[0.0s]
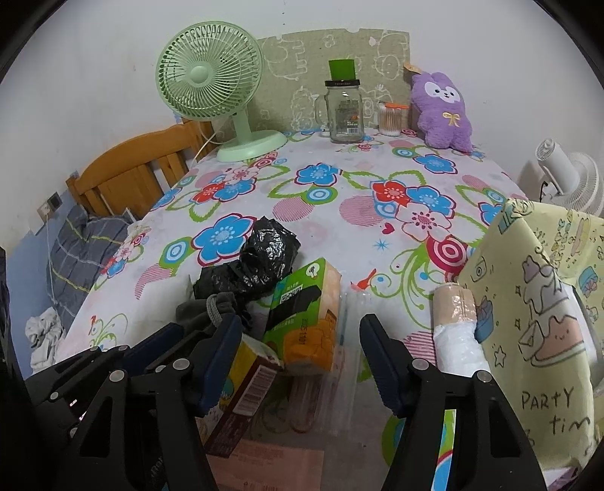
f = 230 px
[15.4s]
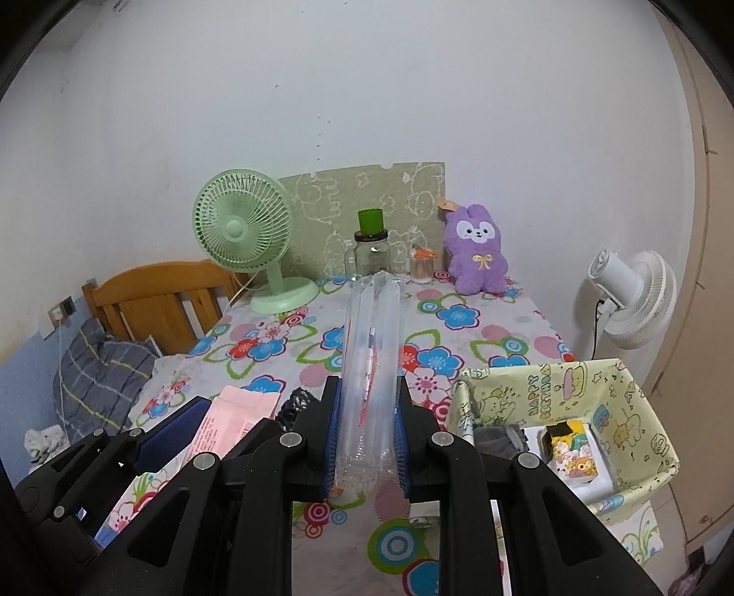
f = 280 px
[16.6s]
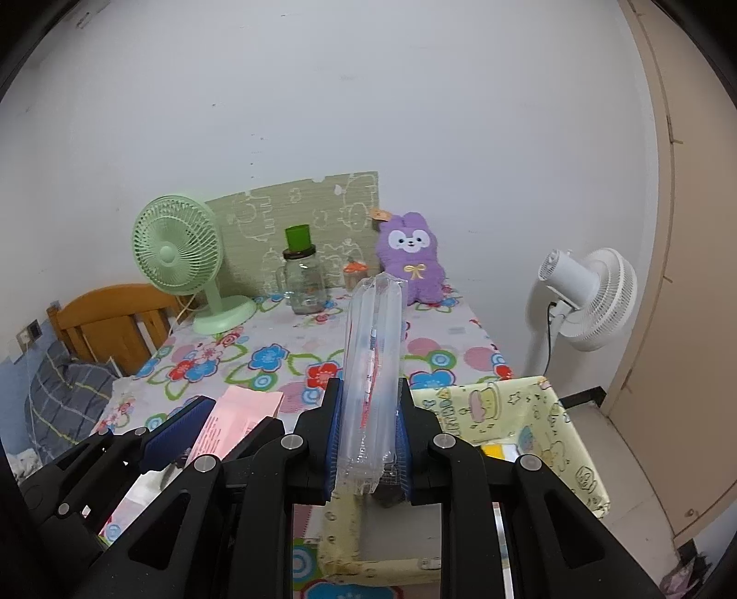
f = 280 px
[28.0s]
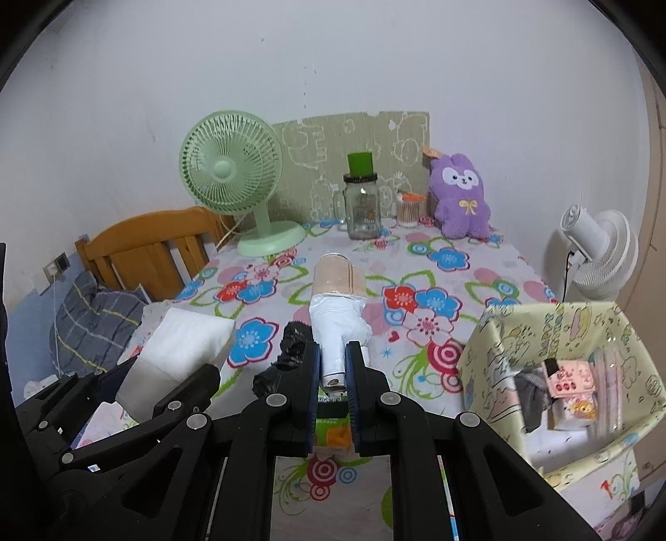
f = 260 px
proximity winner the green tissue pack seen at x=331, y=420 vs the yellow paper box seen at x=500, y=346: yellow paper box
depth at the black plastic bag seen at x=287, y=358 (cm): 27
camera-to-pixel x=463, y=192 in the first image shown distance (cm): 27
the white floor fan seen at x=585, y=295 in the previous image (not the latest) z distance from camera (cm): 55
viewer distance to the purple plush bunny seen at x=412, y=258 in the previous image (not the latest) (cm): 58
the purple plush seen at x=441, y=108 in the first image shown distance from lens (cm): 35
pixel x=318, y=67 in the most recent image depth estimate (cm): 45
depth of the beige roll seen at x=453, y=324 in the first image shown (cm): 14
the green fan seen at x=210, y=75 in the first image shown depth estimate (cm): 29
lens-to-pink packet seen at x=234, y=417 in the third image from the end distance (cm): 13
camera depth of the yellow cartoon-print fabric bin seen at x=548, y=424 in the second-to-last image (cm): 20
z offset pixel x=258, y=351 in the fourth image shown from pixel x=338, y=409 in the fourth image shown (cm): 11
